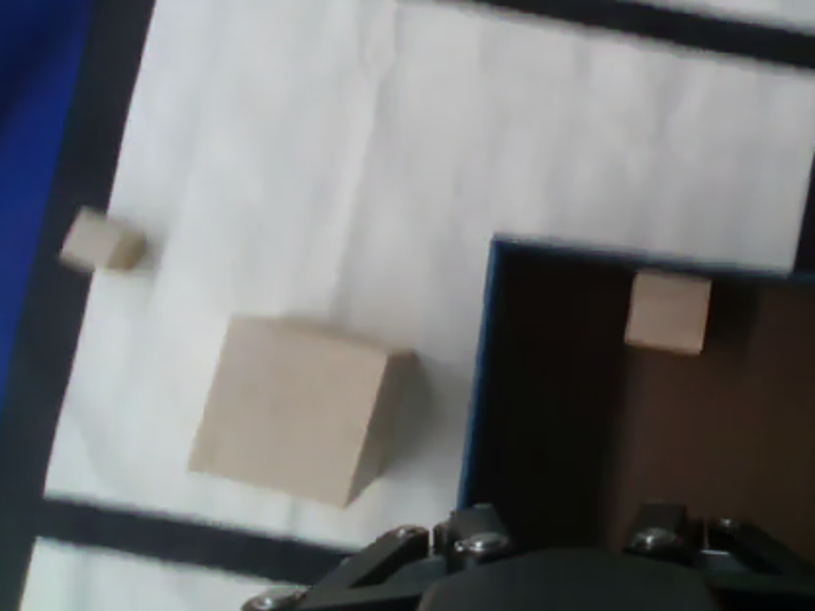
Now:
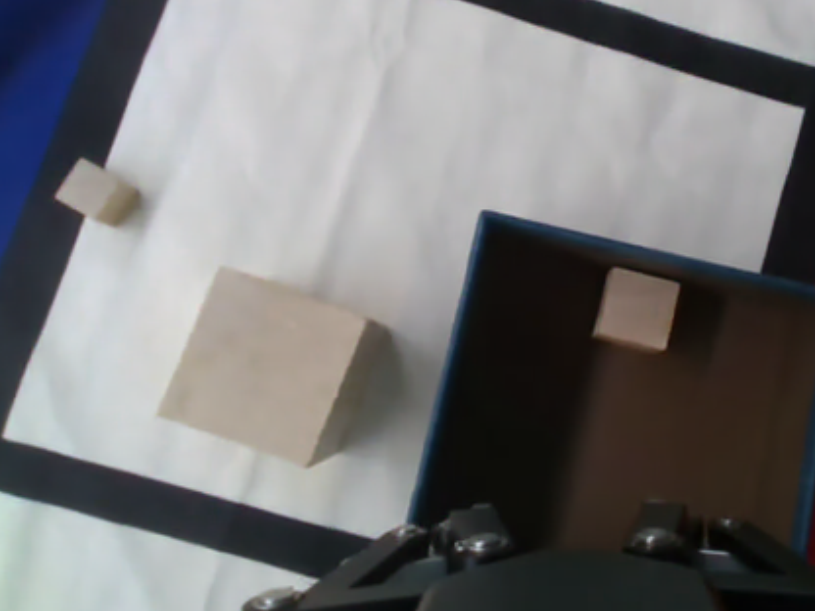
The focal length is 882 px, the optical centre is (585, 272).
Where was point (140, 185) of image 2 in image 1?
[144, 230]
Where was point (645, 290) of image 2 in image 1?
[674, 294]
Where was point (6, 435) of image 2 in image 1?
[47, 494]
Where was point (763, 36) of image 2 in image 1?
[775, 0]
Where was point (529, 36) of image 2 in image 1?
[527, 31]
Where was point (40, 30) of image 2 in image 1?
[24, 81]
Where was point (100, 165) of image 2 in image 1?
[103, 214]
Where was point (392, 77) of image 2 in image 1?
[388, 90]
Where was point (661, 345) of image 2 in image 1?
[696, 348]
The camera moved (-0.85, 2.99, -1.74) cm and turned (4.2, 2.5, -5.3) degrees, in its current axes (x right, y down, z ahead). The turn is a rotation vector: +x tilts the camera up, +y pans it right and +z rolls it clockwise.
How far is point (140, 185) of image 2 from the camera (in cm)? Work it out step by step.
In image 1: (144, 230)
Lens distortion: small
Corrected for the turn = (144, 230) rotated by (-4.2, -2.5, 5.3) degrees = (99, 251)
Shift in y = 251 - 185 = 66 px
Pixels from centre = 251 - 272 = -21 px
Depth = (focal length * move down - pixels from centre * move ahead) / shift = (882 * 2.99 - (-21) * (-1.74)) / 66 = (2637.18 - 36.54) / 66 = 2600.64 / 66 = 39.4 cm
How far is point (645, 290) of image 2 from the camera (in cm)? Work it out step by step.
In image 1: (674, 294)
Lens distortion: small
Corrected for the turn = (674, 294) rotated by (-4.2, -2.5, 5.3) degrees = (630, 365)
Shift in y = 365 - 290 = 75 px
Pixels from centre = 365 - 272 = 93 px
Depth = (focal length * move down - pixels from centre * move ahead) / shift = (882 * 2.99 - 93 * (-1.74)) / 75 = (2637.18 - (-161.82)) / 75 = 2799 / 75 = 37.3 cm
